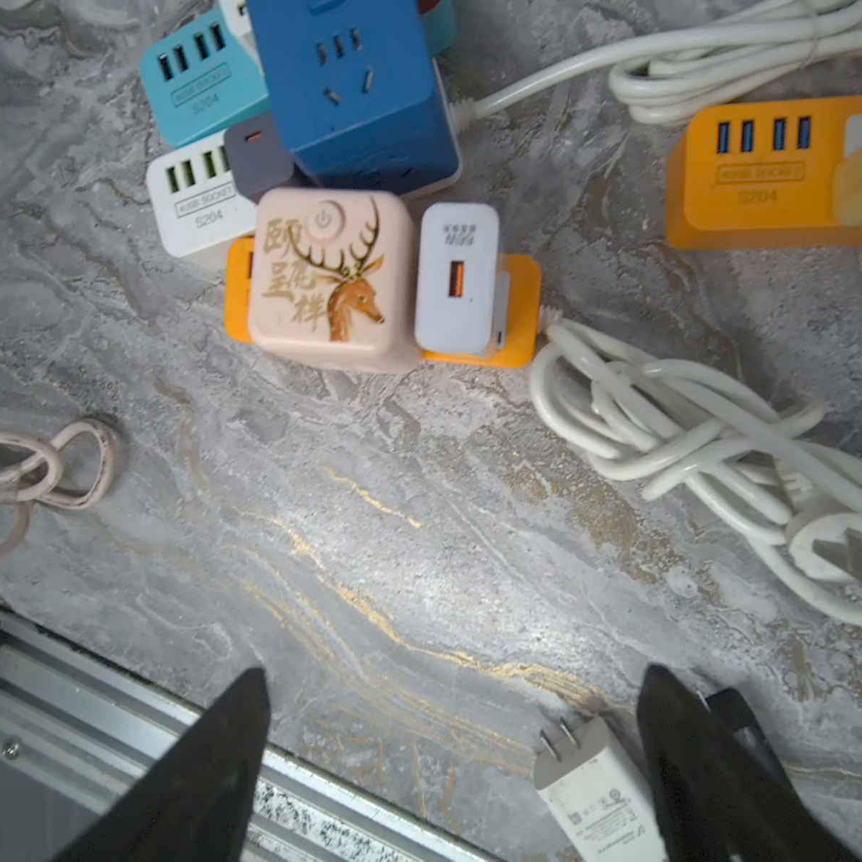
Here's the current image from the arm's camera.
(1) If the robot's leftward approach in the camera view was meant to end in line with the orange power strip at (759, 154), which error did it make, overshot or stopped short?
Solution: overshot
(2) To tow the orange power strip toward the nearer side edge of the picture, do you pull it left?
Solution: no
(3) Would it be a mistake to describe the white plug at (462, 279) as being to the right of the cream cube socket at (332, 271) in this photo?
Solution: no
